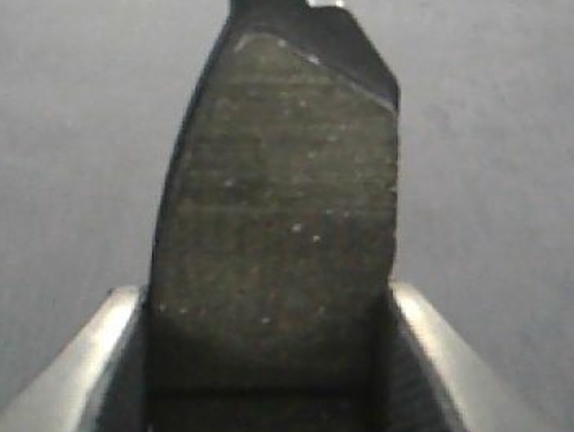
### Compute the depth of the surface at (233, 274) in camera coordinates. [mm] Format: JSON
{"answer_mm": 119}

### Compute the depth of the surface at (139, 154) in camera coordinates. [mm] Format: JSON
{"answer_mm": 542}

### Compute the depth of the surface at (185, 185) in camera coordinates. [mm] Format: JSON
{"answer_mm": 116}

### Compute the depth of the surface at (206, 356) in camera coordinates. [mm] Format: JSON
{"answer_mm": 122}

